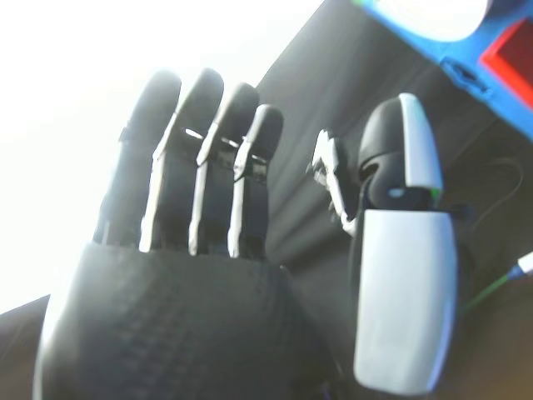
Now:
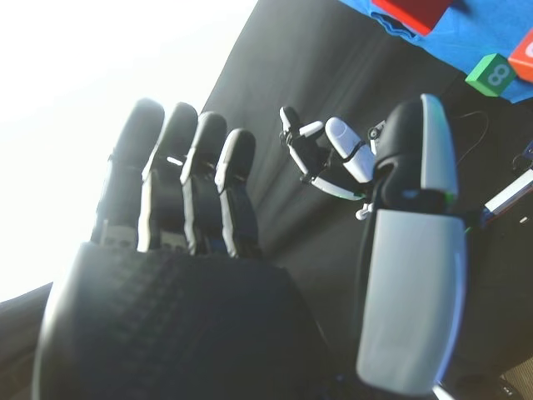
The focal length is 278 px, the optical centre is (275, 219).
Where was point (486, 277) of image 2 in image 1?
[499, 335]
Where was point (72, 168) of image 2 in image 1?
[75, 178]
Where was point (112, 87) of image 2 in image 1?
[135, 93]
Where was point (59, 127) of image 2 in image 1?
[68, 132]
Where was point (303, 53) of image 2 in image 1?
[336, 77]
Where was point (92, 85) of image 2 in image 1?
[112, 89]
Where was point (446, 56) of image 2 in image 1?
[515, 118]
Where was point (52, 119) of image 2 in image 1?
[61, 123]
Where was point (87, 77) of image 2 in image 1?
[109, 81]
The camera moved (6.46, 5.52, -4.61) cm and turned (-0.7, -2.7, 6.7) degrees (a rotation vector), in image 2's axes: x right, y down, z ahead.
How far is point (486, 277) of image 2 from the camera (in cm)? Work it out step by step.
In image 1: (499, 335)
Lens distortion: too large to triangulate
Estimated depth ≈ 59.9 cm
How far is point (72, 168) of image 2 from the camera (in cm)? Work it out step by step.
In image 1: (75, 178)
Lens distortion: small
Corrected for the turn = (75, 178) rotated by (0.7, 2.7, -6.7) degrees = (91, 198)
Disparity in y = 198 − 168 = 30 px
Pixels from centre = 198 − 219 = -21 px
Depth = (focal length × move down − pixels from centre × move ahead) / disparity = (278 × 5.52 − (-21) × (-4.61)) / 30 = (1534.56 − 96.81) / 30 = 1437.75 / 30 = 47.9 cm
